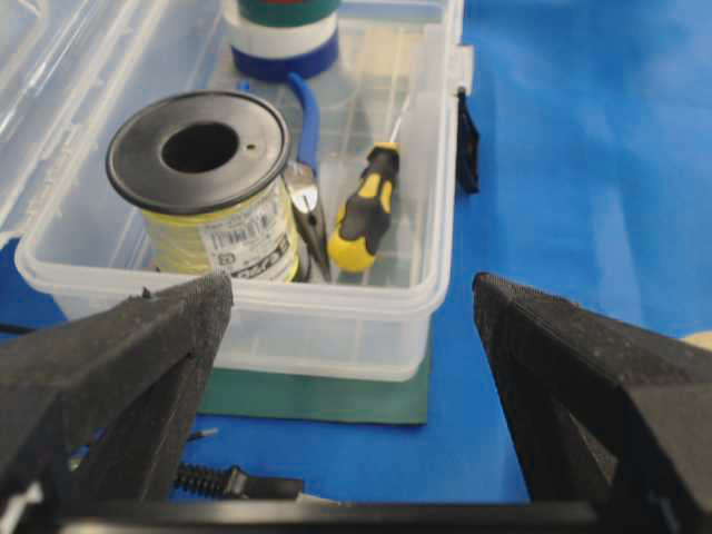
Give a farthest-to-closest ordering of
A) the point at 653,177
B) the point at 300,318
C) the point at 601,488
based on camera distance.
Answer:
the point at 653,177 > the point at 300,318 > the point at 601,488

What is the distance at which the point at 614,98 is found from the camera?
0.454 metres

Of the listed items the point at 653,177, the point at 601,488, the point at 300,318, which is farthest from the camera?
the point at 653,177

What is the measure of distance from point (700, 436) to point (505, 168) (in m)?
0.343

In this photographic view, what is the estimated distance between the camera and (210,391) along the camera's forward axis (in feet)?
1.076

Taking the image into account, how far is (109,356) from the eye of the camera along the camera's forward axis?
0.104m

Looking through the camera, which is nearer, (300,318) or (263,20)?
(300,318)

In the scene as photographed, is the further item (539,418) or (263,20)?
(263,20)

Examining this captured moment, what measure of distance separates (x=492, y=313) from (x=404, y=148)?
0.248 metres

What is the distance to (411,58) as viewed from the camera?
0.486 m

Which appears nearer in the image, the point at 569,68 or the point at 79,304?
the point at 79,304

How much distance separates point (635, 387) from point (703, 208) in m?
0.344

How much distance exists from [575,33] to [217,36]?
9.95 inches

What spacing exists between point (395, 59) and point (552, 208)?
163 mm

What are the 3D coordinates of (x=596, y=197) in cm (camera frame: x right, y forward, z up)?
(14.3, 40.0, 3.7)

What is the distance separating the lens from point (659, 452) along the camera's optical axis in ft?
0.283

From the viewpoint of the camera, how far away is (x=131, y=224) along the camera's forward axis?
0.376 m

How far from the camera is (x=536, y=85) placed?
0.465 meters

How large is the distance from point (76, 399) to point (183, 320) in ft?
0.134

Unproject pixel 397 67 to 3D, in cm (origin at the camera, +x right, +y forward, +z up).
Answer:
(3.7, 48.0, 13.3)

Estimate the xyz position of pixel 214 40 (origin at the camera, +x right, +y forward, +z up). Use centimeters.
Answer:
(-9.0, 49.2, 15.5)

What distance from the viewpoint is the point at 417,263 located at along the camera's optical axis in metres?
0.372

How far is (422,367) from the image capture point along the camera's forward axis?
0.332 metres
